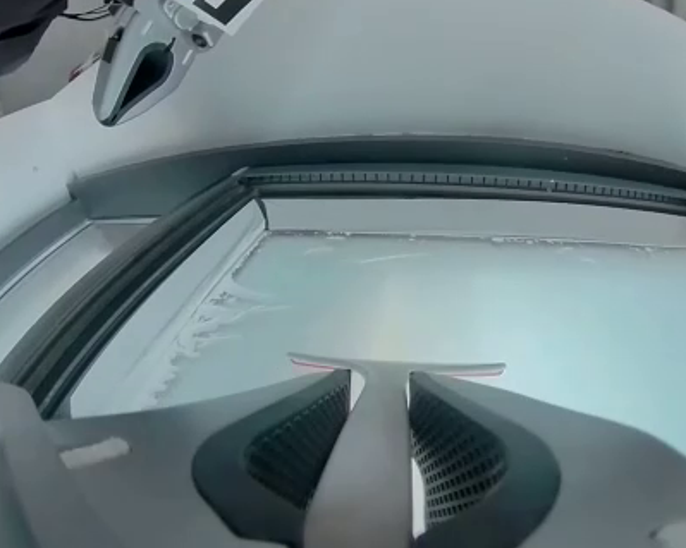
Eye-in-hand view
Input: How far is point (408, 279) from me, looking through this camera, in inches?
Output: Around 10.6 inches
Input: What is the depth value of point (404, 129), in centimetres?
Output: Around 34.1 centimetres
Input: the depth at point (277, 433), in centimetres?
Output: Around 6.9 centimetres
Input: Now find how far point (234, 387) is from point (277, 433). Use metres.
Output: Around 0.146 metres
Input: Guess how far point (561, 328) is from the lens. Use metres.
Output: Around 0.186 metres
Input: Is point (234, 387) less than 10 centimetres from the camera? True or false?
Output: False
